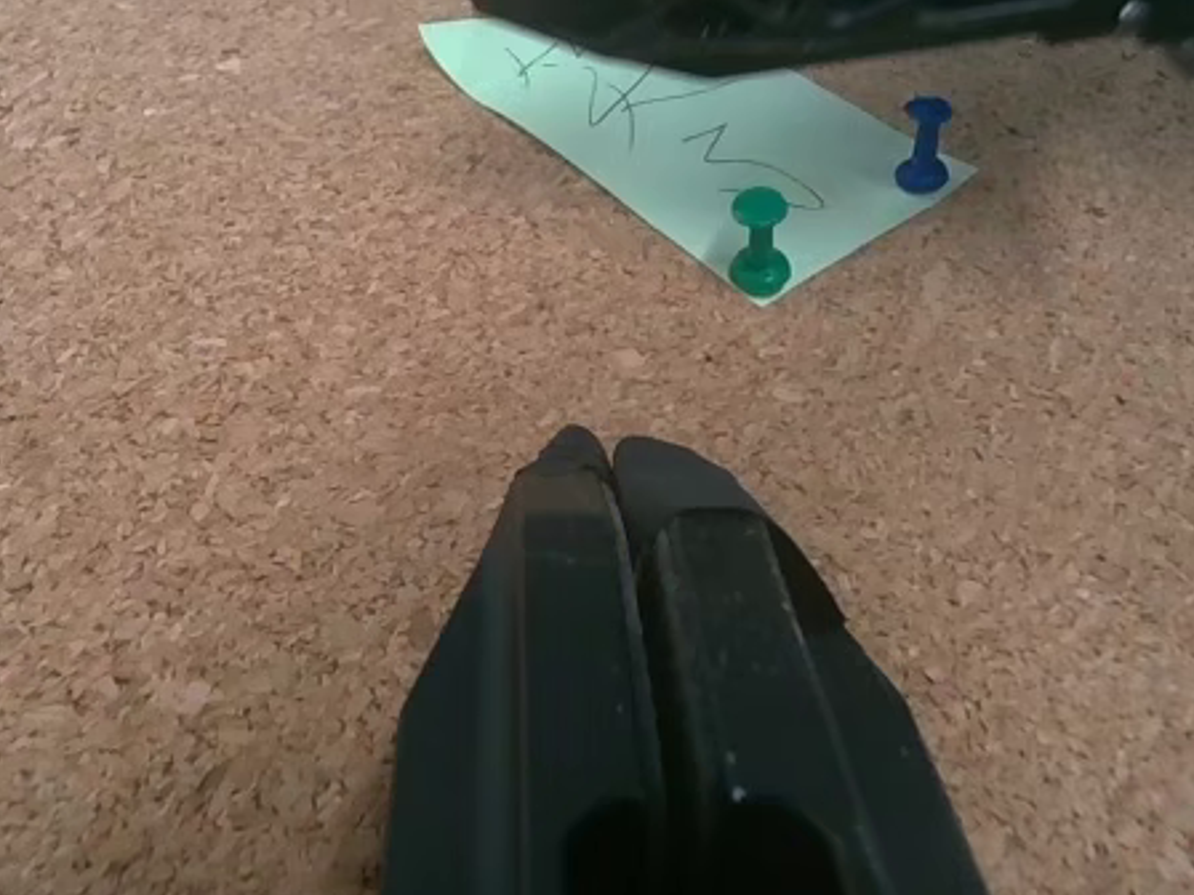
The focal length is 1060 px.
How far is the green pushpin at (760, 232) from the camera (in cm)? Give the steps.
Actual size ≈ 1.4 cm
Edge pixels: (760, 187), (760, 297)
Apparent size = 297 - 187 = 110 px
Depth = focal length × actual size / apparent size = 1060 × 1.4 / 110 = 13.5 cm
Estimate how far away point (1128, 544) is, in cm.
11.3
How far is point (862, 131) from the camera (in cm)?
16.7
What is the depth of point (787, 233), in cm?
14.7
